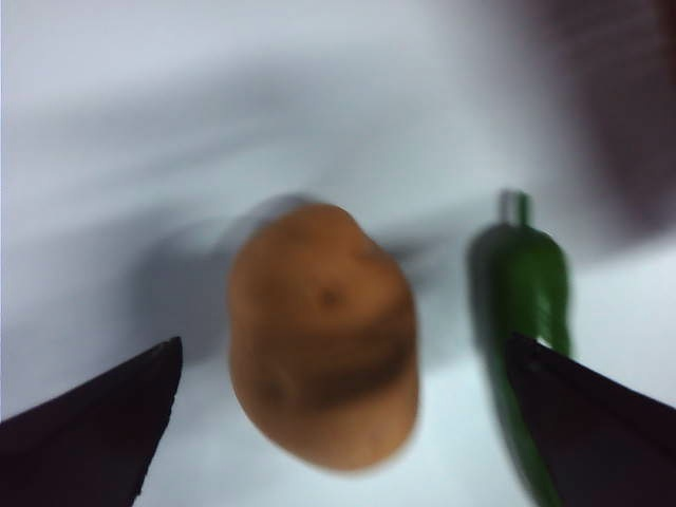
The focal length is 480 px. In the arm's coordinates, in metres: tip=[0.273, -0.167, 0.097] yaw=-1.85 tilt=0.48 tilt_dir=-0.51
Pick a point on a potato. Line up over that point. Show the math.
Potato: pixel (322, 334)
Where the gripper would land: (338, 345)
Error right in the picture ≈ -0.005 m
Error up in the picture ≈ 0.004 m
Picture right, in the arm's axes = (cos(yaw), sin(yaw)) = (cos(-1.85), sin(-1.85)) = (-0.276, -0.961)
Picture up, in the arm's axes = (-sin(yaw), cos(yaw)) = (0.961, -0.276)
Move = error right × picture right + error up × picture up = -0.005 × (-0.276, -0.961) + 0.004 × (0.961, -0.276) = (0.005, 0.004) m
New position = tip + move = (0.273, -0.167) + (0.005, 0.004) = (0.278, -0.163) m
Length of the move = √(0.005² + 0.004²) = 0.006 m
Lined up to begin with (within 0.02 m)? 0.006 < 0.02, so yes
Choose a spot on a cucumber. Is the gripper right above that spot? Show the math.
Cucumber: pixel (532, 305)
Where the gripper would land: (338, 345)
Error right in the picture ≈ 0.081 m
Error up in the picture ≈ 0.013 m
Picture right, in the arm's axes = (cos(yaw), sin(yaw)) = (cos(-1.85), sin(-1.85)) = (-0.276, -0.961)
Picture up, in the arm's axes = (-sin(yaw), cos(yaw)) = (0.961, -0.276)
Move = error right × picture right + error up × picture up = 0.081 × (-0.276, -0.961) + 0.013 × (0.961, -0.276) = (-0.010, -0.081) m
New position = tip + move = (0.273, -0.167) + (-0.010, -0.081) = (0.263, -0.248) m
Length of the move = √((-0.010)² + (-0.081)²) = 0.082 m
Lined up (within 0.02 m)? 0.082 ≥ 0.02, so no
